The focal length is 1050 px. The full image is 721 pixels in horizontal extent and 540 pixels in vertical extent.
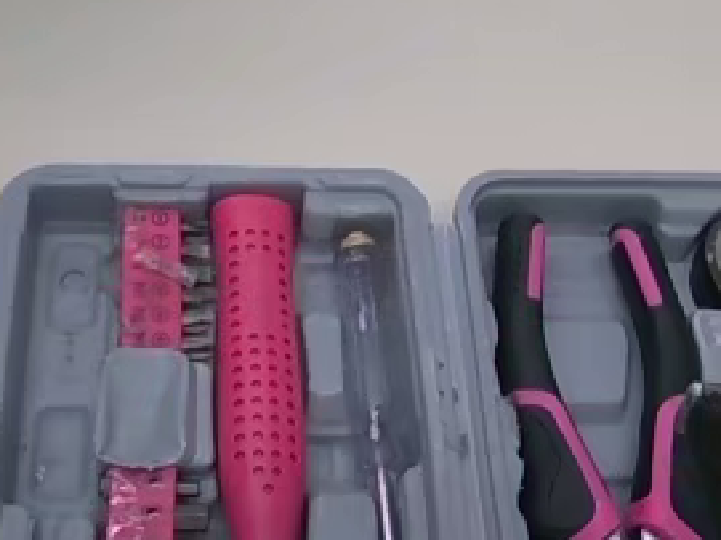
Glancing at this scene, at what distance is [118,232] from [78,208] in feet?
0.04

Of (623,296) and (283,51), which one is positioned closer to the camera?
(623,296)

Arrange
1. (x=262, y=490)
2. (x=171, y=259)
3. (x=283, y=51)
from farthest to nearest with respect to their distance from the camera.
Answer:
(x=283, y=51)
(x=171, y=259)
(x=262, y=490)

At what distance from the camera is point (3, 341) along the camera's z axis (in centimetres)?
25.9

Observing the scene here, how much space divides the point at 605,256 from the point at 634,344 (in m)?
0.03

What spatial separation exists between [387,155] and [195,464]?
0.396 feet

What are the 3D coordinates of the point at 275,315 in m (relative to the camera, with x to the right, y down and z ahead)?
(-0.023, 0.012, 0.272)

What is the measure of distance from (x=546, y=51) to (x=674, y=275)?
93 millimetres

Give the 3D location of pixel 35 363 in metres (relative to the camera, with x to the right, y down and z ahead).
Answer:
(-0.085, 0.024, 0.266)

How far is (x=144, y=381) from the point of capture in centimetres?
25.6

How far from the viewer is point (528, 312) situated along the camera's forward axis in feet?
0.92

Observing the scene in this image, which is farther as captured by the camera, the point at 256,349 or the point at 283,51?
the point at 283,51

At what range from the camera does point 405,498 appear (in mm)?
252

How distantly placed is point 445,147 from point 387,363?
0.09 meters

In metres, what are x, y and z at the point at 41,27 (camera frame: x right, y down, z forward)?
(-0.106, -0.080, 0.341)

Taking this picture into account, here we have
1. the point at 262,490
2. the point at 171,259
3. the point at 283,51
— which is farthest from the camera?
the point at 283,51

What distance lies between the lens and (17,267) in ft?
0.90

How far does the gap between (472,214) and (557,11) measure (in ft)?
0.35

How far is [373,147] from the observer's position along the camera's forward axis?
1.066 feet

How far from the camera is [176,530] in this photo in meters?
0.24

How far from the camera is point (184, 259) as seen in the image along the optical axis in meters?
0.29

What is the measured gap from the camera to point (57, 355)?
268 mm
